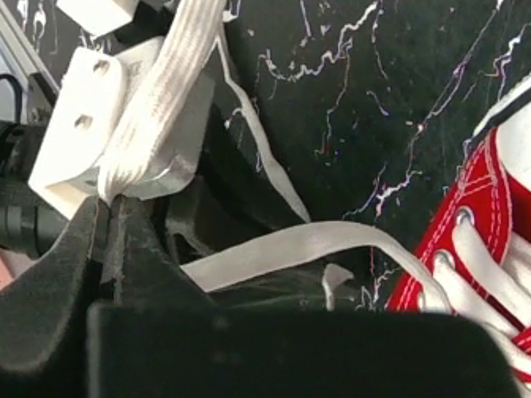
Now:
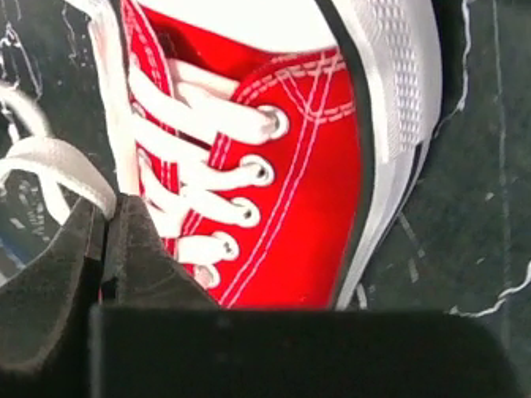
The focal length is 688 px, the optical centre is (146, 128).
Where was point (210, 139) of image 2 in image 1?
[528, 321]
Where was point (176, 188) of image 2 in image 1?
hidden
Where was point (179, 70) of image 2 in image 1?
[516, 244]
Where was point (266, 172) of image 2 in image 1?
out of view
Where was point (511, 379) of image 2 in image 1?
on the gripper
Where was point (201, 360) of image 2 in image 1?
on the gripper
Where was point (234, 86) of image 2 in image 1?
out of view
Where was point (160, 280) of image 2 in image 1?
on the gripper
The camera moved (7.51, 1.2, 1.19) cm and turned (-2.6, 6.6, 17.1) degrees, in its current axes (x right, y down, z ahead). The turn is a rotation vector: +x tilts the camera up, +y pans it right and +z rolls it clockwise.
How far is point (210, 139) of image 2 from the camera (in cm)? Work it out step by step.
Same point in image 1: (528, 321)
Lens distortion: small
With the camera's turn undone = (528, 321) rotated by (2.6, -6.6, -17.1) degrees = (461, 177)
Shift in x = 461 - 210 = 251 px
Pixels from centre = 461 - 146 = 315 px
Depth = (focal length · move right - pixels from centre · move ahead) / shift = (688 · 7.51 - 315 · 1.19) / 251 = (5166.88 - 374.85) / 251 = 4792.03 / 251 = 19.1 cm
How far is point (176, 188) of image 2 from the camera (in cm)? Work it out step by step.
Same point in image 1: hidden, so can't triangulate
Estimated depth ≈ 20.7 cm
